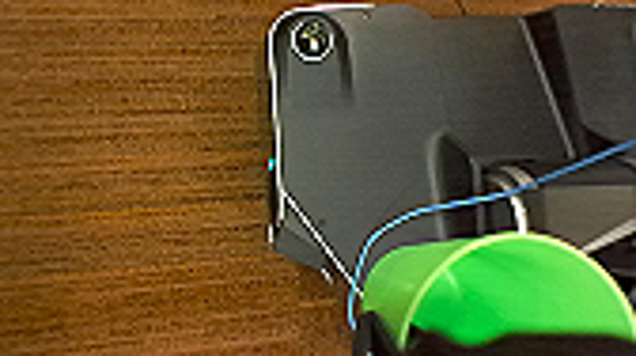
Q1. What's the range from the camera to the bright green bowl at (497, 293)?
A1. 6.5 in

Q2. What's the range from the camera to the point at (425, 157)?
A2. 17.0 in

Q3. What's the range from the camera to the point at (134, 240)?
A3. 26.2 in

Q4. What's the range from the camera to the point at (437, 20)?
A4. 20.7 in

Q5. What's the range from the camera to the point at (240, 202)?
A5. 28.2 in

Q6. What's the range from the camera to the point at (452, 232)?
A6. 15.9 in

